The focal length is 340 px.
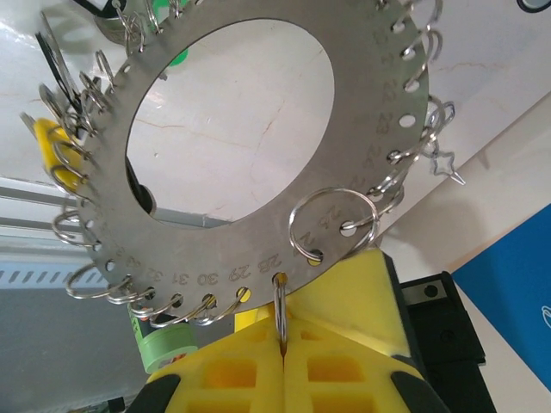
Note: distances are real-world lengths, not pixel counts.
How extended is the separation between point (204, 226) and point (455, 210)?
0.52 meters

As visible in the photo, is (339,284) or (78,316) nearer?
(339,284)

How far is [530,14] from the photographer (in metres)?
0.35

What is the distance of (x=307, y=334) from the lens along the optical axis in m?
0.08

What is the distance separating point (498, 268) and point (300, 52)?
1.844 ft

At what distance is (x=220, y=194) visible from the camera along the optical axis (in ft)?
1.12

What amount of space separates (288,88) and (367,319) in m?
0.23

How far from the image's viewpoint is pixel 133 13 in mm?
178

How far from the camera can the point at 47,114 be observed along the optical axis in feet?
0.66

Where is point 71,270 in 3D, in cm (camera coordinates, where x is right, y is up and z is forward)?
(-19.6, -6.2, 32.2)

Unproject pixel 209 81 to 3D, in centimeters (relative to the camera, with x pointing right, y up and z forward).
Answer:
(-4.7, 8.8, 23.9)

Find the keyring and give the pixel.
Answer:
(215, 249)

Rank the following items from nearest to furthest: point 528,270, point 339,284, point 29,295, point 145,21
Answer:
point 339,284
point 145,21
point 29,295
point 528,270

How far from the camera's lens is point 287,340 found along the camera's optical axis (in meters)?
0.07

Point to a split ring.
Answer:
(280,305)

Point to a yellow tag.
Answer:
(50, 142)

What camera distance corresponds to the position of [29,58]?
17.7 centimetres

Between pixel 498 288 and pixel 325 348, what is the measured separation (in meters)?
0.66

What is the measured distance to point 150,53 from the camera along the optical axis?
0.567 feet

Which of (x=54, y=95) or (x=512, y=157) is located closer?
(x=54, y=95)
